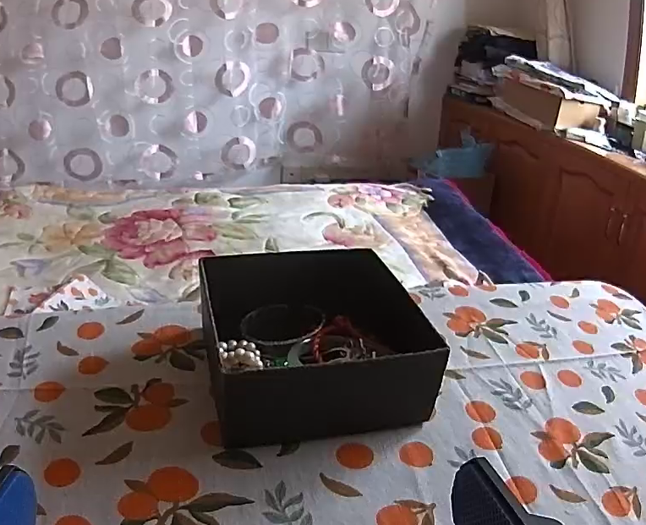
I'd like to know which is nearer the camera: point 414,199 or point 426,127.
point 414,199

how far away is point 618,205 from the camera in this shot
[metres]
1.43

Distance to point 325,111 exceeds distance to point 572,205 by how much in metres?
0.55

